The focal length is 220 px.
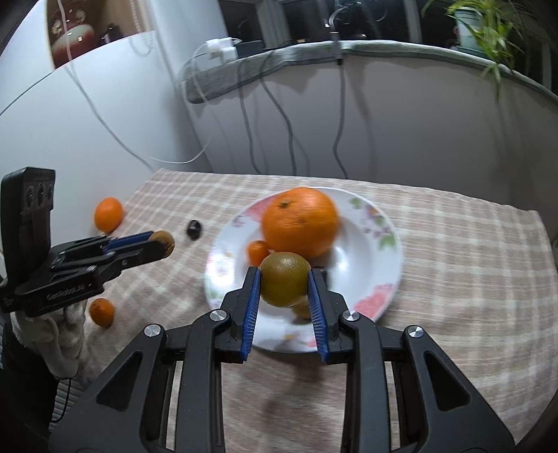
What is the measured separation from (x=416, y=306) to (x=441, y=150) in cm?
35.4

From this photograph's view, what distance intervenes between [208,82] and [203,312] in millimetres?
506

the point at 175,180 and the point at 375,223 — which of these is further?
the point at 175,180

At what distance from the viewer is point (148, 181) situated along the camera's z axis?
0.459 meters

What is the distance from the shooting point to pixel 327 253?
209mm

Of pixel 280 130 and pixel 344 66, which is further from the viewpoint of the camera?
pixel 280 130

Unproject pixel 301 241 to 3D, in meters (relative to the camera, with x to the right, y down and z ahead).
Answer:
(0.018, 0.012, 0.176)

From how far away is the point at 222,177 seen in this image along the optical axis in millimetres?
374

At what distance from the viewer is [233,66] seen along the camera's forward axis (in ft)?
1.245

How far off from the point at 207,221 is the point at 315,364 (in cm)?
23.4

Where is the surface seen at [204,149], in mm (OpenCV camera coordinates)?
(-233, -240, 620)

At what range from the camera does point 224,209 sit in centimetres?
31.0

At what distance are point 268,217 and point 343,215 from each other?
3.17 inches

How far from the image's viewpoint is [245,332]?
75 mm

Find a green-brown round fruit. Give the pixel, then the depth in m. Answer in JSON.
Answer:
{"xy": [285, 279], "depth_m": 0.112}

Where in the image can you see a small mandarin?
(102, 311)

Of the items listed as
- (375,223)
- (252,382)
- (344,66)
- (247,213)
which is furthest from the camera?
(344,66)

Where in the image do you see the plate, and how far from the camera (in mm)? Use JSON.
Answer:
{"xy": [382, 275], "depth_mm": 157}

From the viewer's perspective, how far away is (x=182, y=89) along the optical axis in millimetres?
473

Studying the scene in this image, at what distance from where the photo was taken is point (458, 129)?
0.916ft
